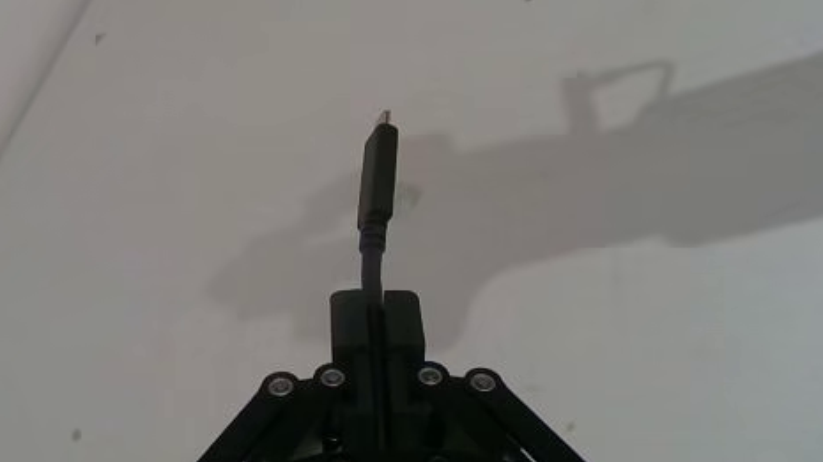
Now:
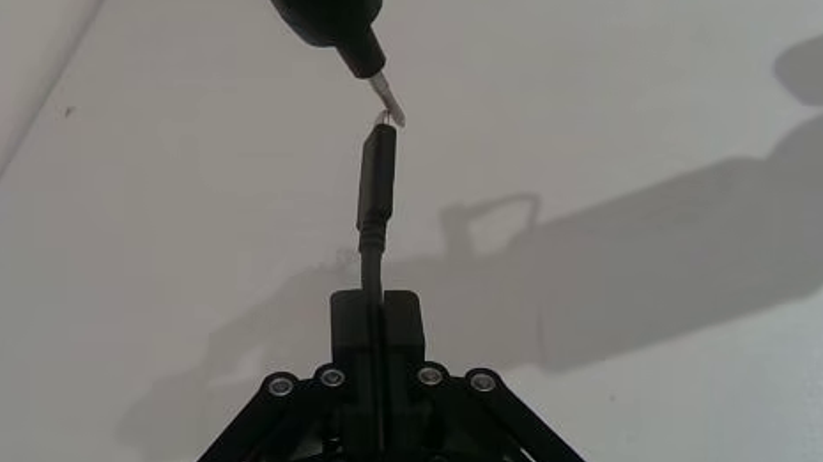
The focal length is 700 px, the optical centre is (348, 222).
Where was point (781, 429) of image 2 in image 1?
out of view
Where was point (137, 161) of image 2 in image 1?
[169, 89]
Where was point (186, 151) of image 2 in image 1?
[222, 77]
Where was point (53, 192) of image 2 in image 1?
[82, 121]
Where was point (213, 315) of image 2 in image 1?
[249, 254]
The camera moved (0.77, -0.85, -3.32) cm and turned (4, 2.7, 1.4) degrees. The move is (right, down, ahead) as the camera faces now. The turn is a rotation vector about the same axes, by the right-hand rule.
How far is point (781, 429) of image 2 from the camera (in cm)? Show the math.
In image 1: out of view, so can't triangulate
Depth ≈ 23.4 cm
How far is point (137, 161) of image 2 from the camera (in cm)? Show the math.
In image 1: (169, 89)
Lens distortion: small
Without the rotation = (169, 89) rotated by (-4, -2.7, -1.4) degrees = (133, 142)
Parallax in y = 142 − 161 = -19 px
Pixels from centre = 142 − 222 = -80 px
Depth = (focal length × move down − pixels from centre × move ahead) ÷ parallax = (700 × (-0.85) − (-80) × (-3.32)) ÷ (-19) = (-595 − 265.6) ÷ (-19) = -860.6 ÷ (-19) = 45.3 cm
